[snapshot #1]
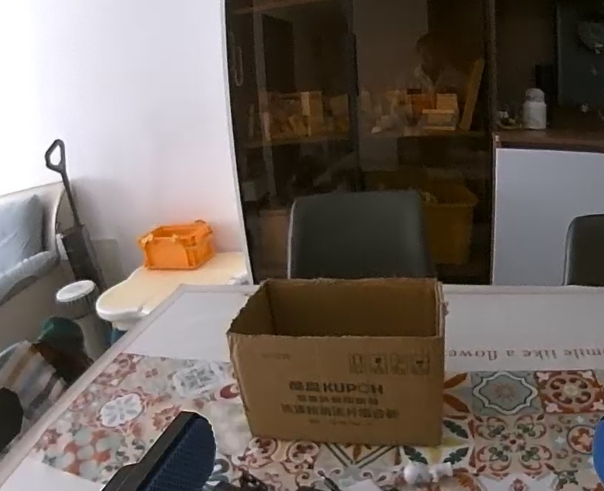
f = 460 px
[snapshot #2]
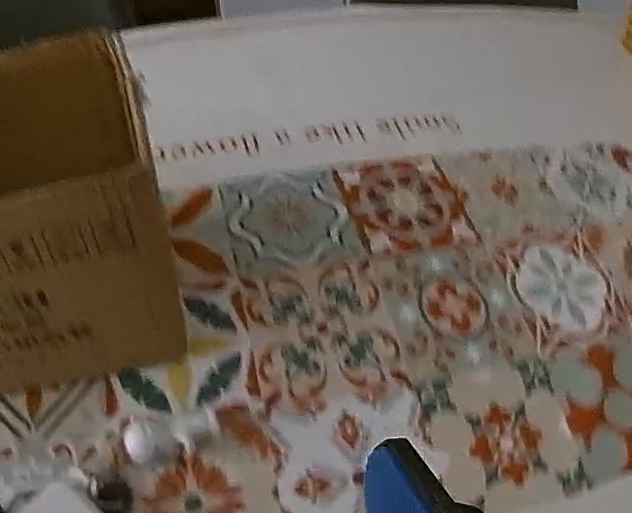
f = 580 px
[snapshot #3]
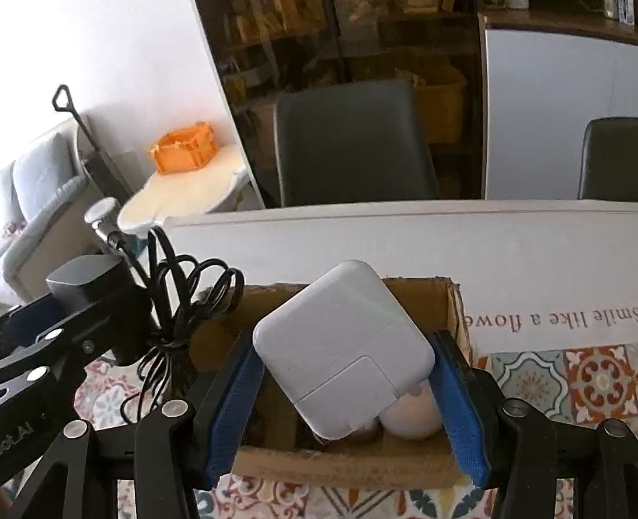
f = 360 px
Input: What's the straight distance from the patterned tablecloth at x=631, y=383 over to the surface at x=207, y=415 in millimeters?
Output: 447 mm
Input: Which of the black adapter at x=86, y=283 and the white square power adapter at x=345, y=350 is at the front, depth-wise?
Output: the white square power adapter
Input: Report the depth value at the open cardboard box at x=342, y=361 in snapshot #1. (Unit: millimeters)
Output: 451 mm
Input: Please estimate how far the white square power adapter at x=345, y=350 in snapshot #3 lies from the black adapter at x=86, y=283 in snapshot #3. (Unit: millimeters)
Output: 117 mm
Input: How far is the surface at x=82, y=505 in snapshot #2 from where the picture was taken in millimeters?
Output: 248 mm
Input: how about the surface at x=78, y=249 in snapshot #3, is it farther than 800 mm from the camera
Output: yes
